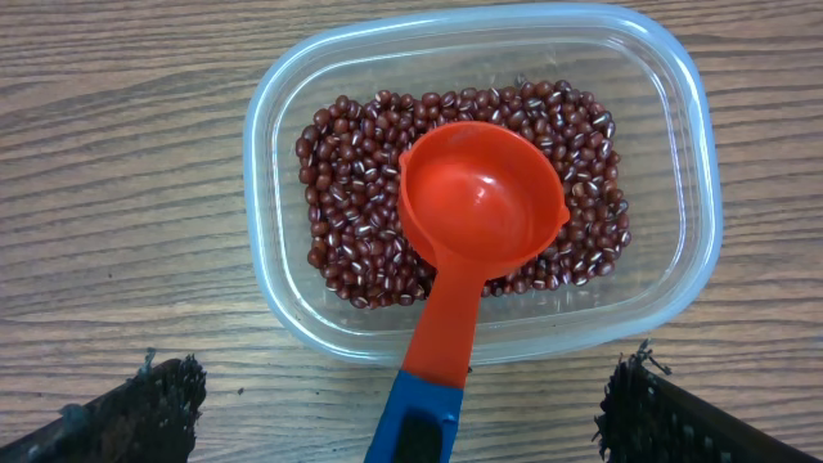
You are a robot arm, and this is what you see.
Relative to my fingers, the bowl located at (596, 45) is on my right.
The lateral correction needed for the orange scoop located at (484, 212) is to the right.
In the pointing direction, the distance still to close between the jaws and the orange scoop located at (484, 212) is 90 millimeters.
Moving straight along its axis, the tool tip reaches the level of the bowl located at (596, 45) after 93 millimeters.
